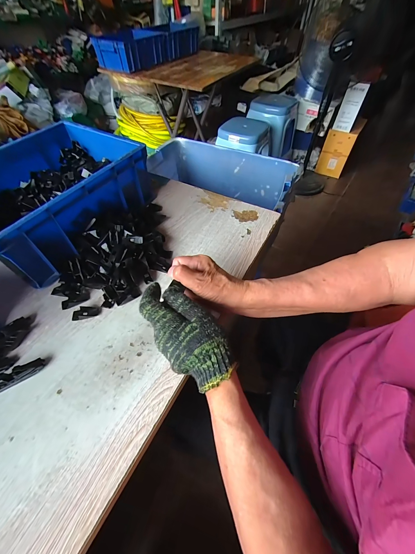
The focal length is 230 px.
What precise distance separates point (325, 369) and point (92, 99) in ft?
9.270

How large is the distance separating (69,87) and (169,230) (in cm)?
250.0

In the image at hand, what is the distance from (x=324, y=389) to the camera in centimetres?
31.2

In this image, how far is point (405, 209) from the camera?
5.633 ft

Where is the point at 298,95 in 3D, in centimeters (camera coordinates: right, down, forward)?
(71.1, -141.1, 179.2)

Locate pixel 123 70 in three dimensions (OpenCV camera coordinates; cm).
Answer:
(-45.8, -112.7, 125.7)

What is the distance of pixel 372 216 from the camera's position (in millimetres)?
1715

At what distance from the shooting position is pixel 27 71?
5.353 feet

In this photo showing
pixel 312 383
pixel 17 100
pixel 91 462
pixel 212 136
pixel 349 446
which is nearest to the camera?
pixel 349 446

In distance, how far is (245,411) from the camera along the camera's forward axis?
0.273 meters

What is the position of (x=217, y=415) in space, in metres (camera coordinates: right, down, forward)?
(0.012, 0.162, 0.270)

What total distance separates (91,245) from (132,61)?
1.356 m

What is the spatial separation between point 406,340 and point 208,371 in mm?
214

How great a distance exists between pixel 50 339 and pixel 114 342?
10.2 cm

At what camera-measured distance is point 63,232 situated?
405 mm

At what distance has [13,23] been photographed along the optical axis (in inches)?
65.78

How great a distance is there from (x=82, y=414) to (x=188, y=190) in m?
0.511

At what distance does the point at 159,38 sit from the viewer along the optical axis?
4.090ft

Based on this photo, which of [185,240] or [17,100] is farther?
[17,100]

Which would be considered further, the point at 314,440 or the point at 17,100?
the point at 17,100

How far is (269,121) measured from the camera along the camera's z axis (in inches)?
64.02

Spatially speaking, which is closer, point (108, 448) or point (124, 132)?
point (108, 448)

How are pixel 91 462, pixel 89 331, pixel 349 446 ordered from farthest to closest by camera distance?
pixel 89 331 > pixel 91 462 > pixel 349 446
